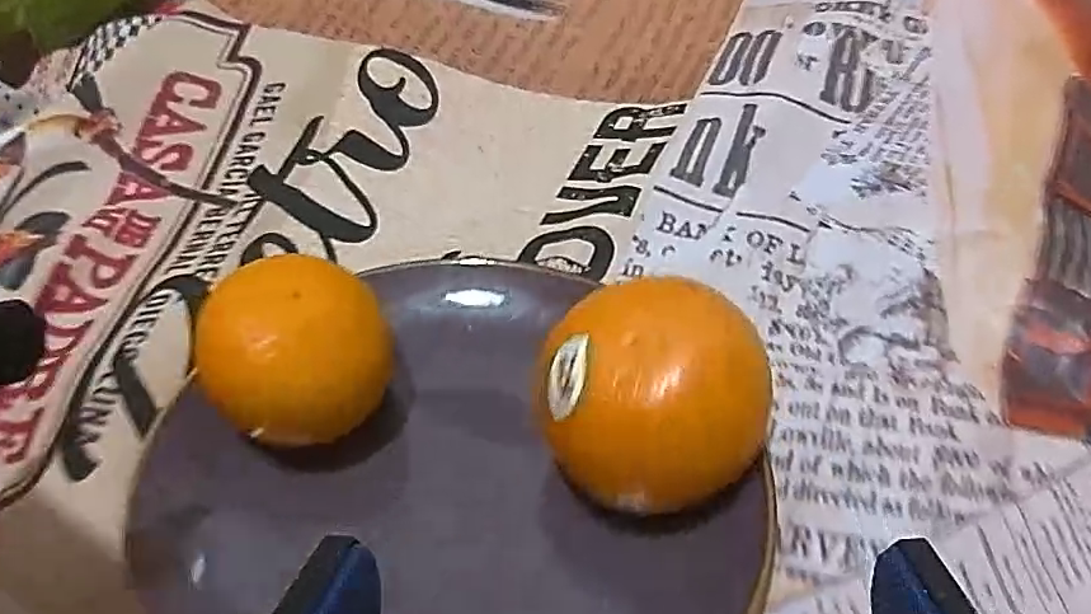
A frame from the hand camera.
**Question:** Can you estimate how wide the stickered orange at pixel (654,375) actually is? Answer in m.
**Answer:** Approximately 0.064 metres.

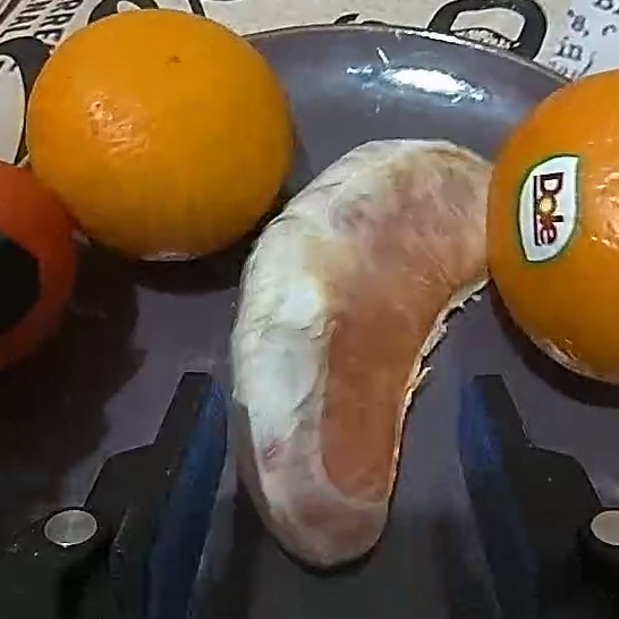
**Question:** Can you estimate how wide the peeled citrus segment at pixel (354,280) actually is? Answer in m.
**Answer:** Approximately 0.042 metres.

